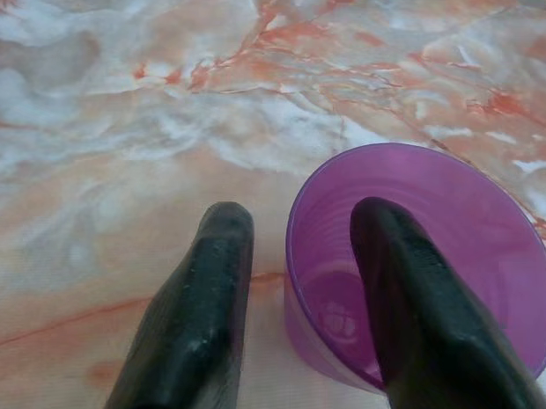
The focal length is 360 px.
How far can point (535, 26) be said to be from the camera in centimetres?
37.8

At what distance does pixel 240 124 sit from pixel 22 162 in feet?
0.415

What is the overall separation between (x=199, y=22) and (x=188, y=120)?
0.120 meters

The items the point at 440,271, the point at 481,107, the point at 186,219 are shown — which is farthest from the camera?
the point at 481,107

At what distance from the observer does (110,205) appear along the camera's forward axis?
7.47 inches

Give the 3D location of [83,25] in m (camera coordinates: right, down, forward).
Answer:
(-0.147, -0.139, 0.278)

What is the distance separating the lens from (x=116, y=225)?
183 millimetres

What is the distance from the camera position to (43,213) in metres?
0.183

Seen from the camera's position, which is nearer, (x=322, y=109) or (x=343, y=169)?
(x=343, y=169)

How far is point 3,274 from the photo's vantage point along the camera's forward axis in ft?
0.536

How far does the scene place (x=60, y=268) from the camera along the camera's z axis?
168mm

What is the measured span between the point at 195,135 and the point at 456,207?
16.0cm

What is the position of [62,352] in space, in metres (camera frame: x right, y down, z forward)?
(-0.086, 0.061, 0.148)

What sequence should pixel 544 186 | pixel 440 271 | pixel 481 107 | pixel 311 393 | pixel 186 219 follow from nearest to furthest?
pixel 440 271 → pixel 311 393 → pixel 186 219 → pixel 544 186 → pixel 481 107

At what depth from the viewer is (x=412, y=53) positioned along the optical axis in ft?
1.031

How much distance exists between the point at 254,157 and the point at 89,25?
182 millimetres

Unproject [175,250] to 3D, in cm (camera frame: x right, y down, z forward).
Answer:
(-4.8, 2.3, 18.0)

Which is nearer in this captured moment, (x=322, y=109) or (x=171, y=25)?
(x=322, y=109)

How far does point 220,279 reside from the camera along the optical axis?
0.065 metres

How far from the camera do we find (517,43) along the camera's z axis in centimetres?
35.0

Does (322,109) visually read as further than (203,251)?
Yes

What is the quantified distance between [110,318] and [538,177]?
0.277 metres

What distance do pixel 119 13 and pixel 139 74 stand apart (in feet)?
0.274
